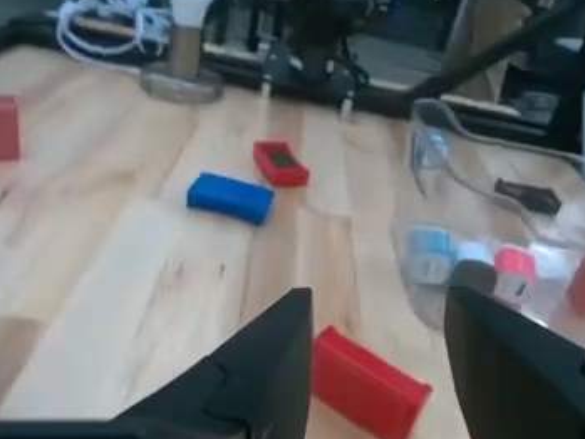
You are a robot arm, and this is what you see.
The estimated distance from the surface at (x=282, y=98) to the surface at (x=250, y=396) is 680mm.
For the surface at (x=388, y=327) versus the surface at (x=282, y=98), closer to the camera is the surface at (x=388, y=327).
The range from the camera to the surface at (x=270, y=173) is 495mm.
Along the optical axis, the surface at (x=537, y=183) is offset behind the surface at (x=186, y=243) by 238mm.
Ranking the surface at (x=186, y=314) and the surface at (x=250, y=396) by depth, the farther comes out as the surface at (x=186, y=314).
From the surface at (x=186, y=243) to the surface at (x=186, y=314) it is 75mm.
The 3D distance between the surface at (x=270, y=173) and the surface at (x=388, y=327) comes to 201mm.
